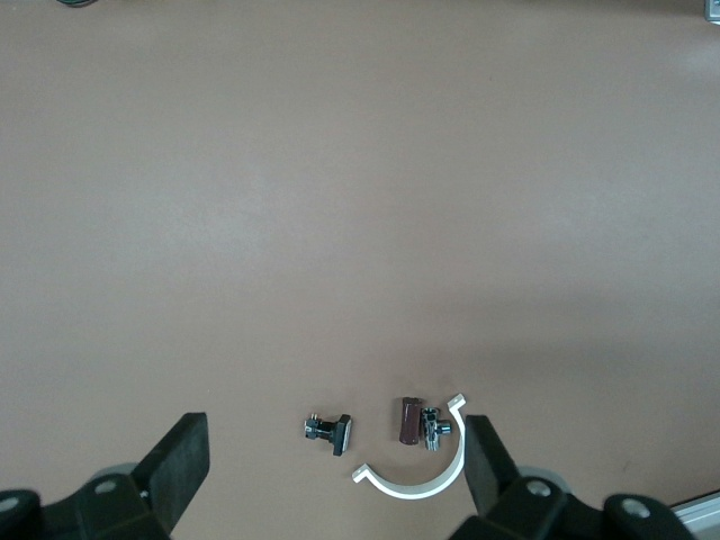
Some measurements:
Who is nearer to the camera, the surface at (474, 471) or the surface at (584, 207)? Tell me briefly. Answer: The closer one is the surface at (474, 471).
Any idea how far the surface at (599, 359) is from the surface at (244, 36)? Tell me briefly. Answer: It comes to 695 millimeters.
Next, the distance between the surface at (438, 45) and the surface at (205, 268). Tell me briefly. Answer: It's about 463 millimeters.
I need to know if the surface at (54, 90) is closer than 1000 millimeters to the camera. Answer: yes
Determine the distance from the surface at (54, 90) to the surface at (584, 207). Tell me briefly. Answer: I get 783 millimeters.
